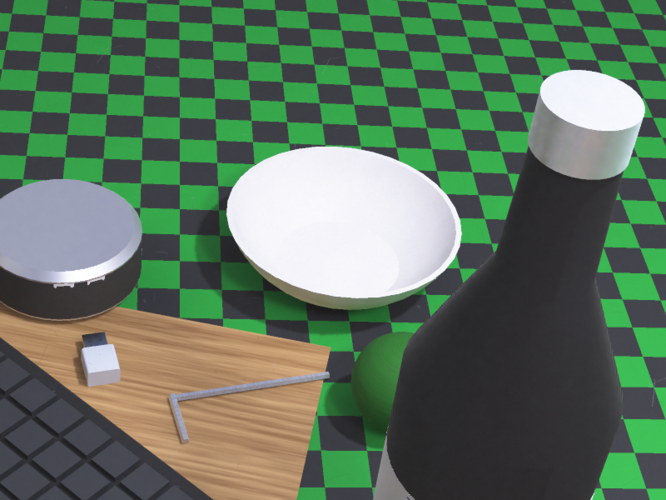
Question: Tell me how far into the scene the can at (x=67, y=249) sits, measured from the camera. (Unit: mm)
Answer: The camera is 707 mm from the can at (x=67, y=249).

Question: i need the depth for the hex key at (x=233, y=390)
(Unit: mm)
Answer: I'd say 689 mm.

Question: Determine whether the bottle at (x=525, y=327) is positioned farther from the camera than the bowl at (x=343, y=226).
Answer: No

Question: Tell me which of pixel (x=205, y=23) and pixel (x=357, y=235) sits nearer to the lens.
Answer: Pixel (x=357, y=235) sits closer.

Question: Need the farther of pixel (x=650, y=6) and pixel (x=626, y=416) from the camera.
Answer: Pixel (x=650, y=6) is the more distant one.

Question: How far away from the viewer does pixel (x=435, y=272) sit in mm?
Answer: Around 725 mm.

Question: What's the range from the camera to pixel (x=285, y=185) in mm?
Answer: 792 mm or so.

